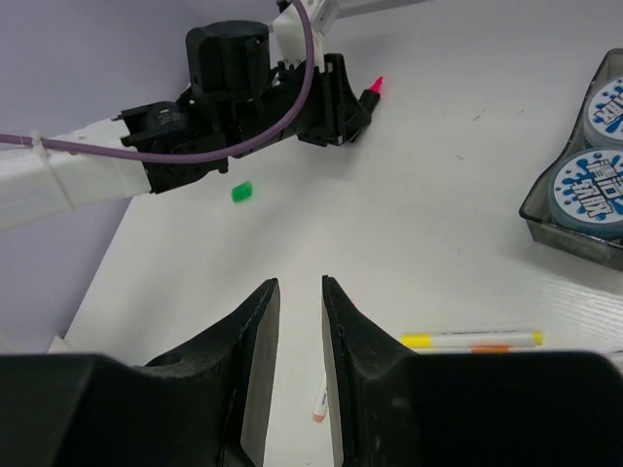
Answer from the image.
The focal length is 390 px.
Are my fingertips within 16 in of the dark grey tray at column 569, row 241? Yes
